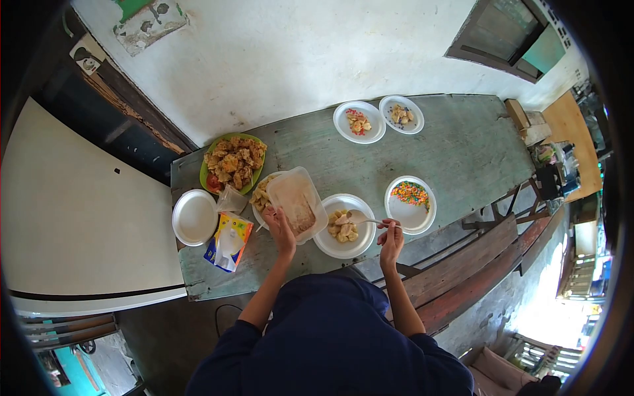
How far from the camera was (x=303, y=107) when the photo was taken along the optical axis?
71.9cm

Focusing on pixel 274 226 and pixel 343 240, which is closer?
pixel 274 226

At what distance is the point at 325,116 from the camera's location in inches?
30.39

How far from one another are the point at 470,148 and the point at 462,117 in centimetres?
19.5

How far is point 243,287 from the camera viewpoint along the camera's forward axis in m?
0.617

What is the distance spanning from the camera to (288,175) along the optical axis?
523mm

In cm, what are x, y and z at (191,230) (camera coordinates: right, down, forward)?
(-42.3, 9.4, 64.0)

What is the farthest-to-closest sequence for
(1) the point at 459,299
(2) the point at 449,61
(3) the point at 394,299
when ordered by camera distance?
(1) the point at 459,299, (2) the point at 449,61, (3) the point at 394,299

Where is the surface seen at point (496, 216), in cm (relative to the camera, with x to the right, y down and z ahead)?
(173.3, 11.2, 126.3)

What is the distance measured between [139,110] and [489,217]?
2539mm

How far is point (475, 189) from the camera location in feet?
2.218

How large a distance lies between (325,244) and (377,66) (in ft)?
2.124

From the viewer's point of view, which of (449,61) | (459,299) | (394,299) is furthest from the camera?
(459,299)

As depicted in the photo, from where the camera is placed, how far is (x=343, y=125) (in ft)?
2.413

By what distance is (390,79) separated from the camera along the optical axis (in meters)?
0.650

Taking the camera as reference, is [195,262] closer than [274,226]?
No

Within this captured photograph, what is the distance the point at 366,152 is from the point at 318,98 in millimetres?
274

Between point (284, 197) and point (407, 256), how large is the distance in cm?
127.0

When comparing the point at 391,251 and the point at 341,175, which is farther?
the point at 341,175

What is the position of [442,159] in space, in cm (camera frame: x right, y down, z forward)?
(56.8, -19.1, 71.2)

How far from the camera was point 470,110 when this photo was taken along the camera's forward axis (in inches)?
30.37

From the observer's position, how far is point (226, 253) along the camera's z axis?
1.840 ft

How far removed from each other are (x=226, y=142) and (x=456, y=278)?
1263 mm
